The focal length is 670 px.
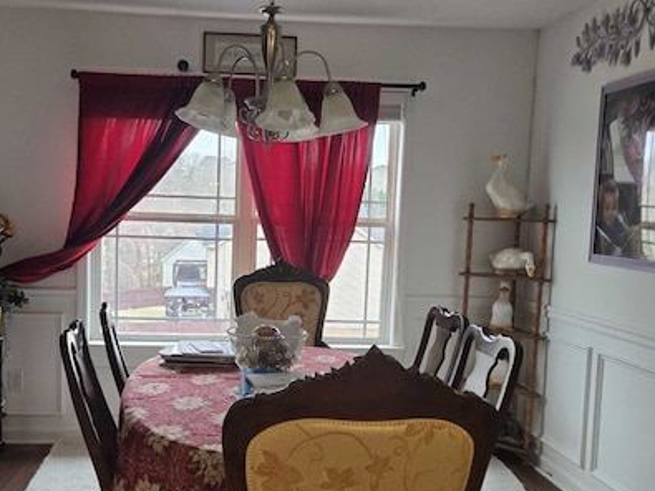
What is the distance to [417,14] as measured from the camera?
12.5ft

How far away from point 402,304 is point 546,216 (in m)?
0.93

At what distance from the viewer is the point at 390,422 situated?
3.80 feet

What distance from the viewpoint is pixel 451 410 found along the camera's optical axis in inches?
46.9

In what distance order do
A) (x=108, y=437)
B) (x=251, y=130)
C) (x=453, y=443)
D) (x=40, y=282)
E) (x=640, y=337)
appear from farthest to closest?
1. (x=40, y=282)
2. (x=640, y=337)
3. (x=251, y=130)
4. (x=108, y=437)
5. (x=453, y=443)

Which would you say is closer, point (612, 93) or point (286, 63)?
point (286, 63)

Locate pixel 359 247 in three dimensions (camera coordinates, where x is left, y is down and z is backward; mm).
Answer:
(-185, 20, -4147)

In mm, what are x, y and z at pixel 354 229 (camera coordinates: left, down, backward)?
(-146, -87, -3930)

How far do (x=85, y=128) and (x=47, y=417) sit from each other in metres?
1.68

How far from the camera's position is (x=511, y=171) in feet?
13.7

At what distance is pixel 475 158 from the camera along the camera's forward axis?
4110mm

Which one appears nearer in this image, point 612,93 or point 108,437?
point 108,437

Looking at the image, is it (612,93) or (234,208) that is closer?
(612,93)

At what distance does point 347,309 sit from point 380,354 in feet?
9.91

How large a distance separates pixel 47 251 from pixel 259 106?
208cm

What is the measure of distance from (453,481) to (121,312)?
3.07 m

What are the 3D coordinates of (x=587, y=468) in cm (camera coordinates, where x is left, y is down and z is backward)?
(-126, 109, -336)

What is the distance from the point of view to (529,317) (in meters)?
4.03

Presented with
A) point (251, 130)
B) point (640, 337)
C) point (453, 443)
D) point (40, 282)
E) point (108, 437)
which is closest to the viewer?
point (453, 443)

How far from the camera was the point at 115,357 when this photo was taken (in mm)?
2460

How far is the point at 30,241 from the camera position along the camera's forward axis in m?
3.70

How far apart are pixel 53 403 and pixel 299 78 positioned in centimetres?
235

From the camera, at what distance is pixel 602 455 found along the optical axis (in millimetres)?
3253
